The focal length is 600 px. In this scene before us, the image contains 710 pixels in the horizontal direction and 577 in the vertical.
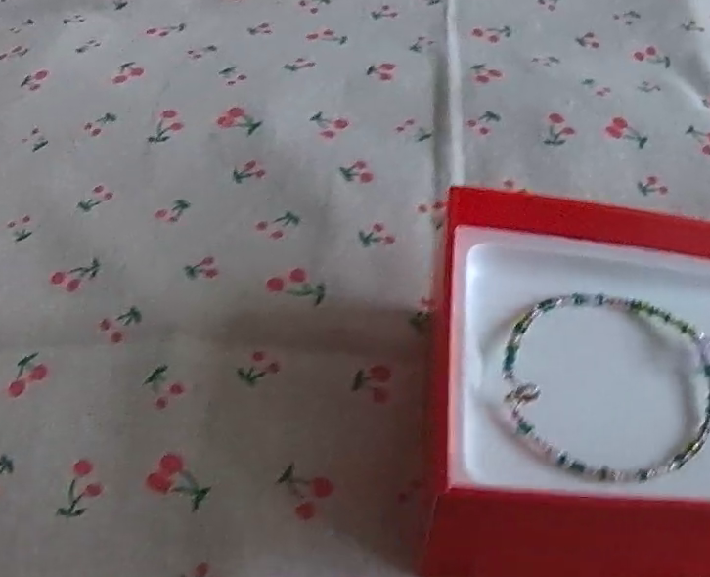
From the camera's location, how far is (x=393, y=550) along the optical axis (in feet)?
0.60

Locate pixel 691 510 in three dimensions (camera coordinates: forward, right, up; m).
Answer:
(0.136, 0.071, -0.047)

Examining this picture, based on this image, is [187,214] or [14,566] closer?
[14,566]

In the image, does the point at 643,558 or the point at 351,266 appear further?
the point at 351,266

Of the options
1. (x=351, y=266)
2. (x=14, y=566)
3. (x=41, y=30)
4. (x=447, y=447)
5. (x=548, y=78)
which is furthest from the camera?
(x=41, y=30)

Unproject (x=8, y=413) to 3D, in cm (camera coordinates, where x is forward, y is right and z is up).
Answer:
(20.5, -11.0, -3.4)

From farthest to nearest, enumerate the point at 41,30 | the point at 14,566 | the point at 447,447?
the point at 41,30 → the point at 14,566 → the point at 447,447

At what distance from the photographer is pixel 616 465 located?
0.541 feet

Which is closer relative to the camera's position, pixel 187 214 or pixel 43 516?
pixel 43 516

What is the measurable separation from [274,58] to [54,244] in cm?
12.8

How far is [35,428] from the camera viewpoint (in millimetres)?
201

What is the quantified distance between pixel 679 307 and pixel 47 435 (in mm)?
193

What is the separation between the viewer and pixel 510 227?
20.4cm

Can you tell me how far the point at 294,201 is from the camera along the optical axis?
0.26 meters

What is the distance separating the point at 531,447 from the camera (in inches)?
6.61

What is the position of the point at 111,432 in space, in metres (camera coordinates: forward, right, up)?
(0.200, -0.072, -0.039)

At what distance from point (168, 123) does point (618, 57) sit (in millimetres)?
212

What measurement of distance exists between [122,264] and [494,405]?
0.14 m

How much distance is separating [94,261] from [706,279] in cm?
20.3

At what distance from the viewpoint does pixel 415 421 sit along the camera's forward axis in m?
0.21

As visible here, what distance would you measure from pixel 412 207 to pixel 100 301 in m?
0.11

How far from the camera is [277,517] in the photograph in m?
0.19

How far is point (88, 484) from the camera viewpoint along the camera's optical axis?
19.0cm
